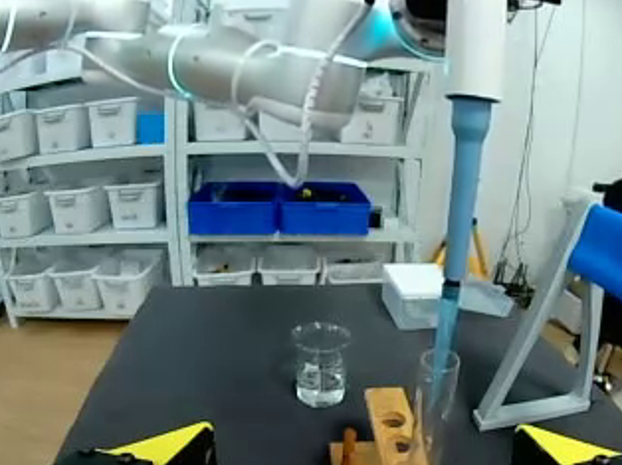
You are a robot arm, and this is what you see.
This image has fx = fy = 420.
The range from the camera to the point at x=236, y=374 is 518 millimeters.
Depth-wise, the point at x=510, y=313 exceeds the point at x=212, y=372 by 128 millimeters.
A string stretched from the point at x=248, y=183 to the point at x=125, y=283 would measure 904 millimeters.
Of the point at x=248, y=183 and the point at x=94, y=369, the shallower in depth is the point at x=94, y=369.
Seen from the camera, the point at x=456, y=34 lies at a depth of 151 millimeters.
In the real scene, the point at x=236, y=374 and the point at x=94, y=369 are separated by 1583 millimeters, point to point.
